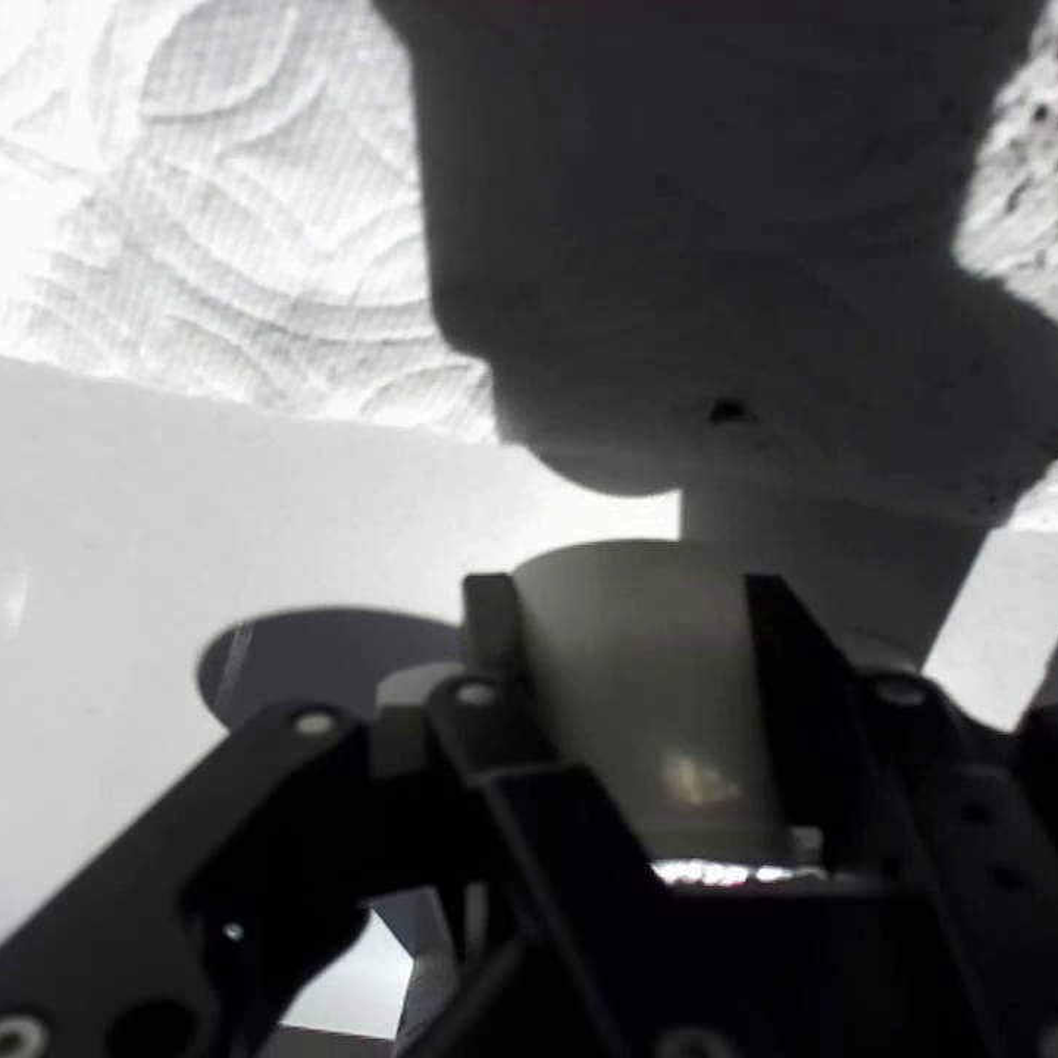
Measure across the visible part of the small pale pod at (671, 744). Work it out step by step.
Physical size ≈ 4.6 cm
Endpoints: (613, 543), (706, 860)
Size in the image = √((706 − 613)² + (860 − 543)²) = 330 px
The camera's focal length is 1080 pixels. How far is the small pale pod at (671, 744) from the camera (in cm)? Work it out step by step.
Depth = focal length × physical size / size in the image = 1080 × 4.6 / 330 = 15.1 cm
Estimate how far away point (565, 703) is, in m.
0.147
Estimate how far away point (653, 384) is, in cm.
15.2
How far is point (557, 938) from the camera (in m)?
0.081
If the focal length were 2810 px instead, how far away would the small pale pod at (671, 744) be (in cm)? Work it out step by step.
Depth = focal length × physical size / size in the image = 2810 × 4.6 / 330 = 39.2 cm
